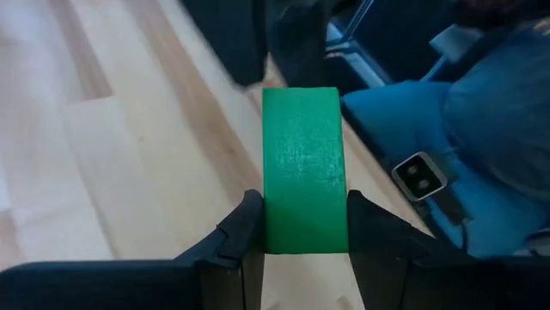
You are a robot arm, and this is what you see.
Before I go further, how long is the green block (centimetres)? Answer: 6 centimeters
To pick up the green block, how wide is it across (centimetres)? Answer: 3 centimeters
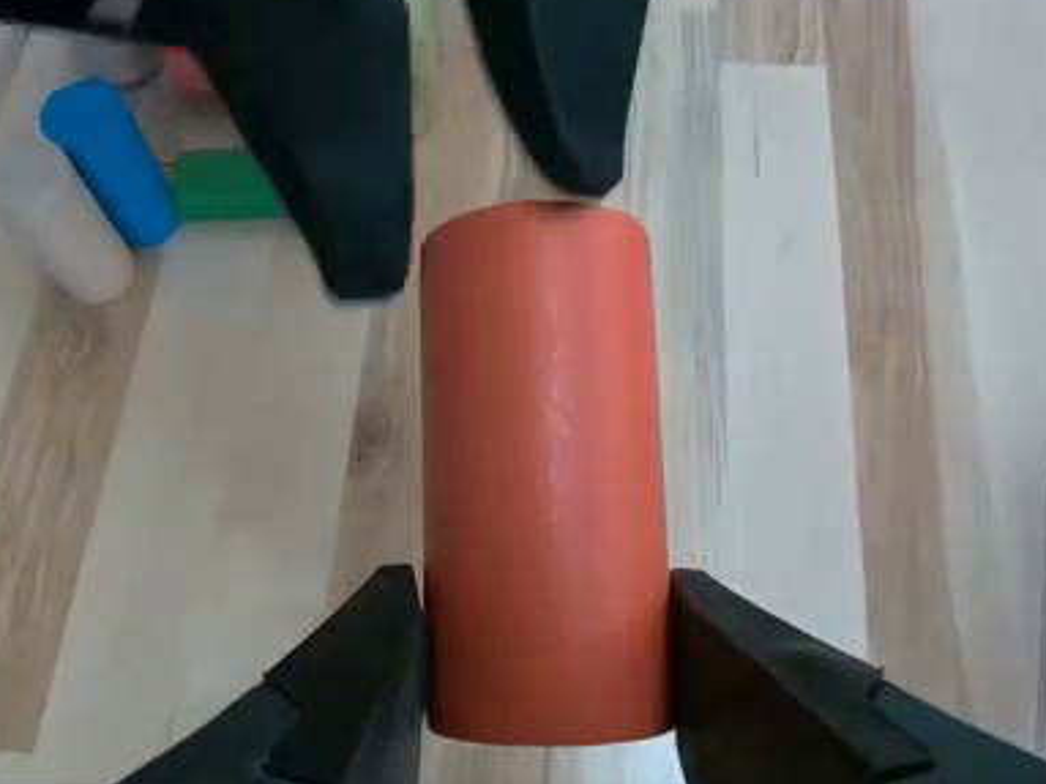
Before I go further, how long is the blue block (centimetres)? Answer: 6 centimeters
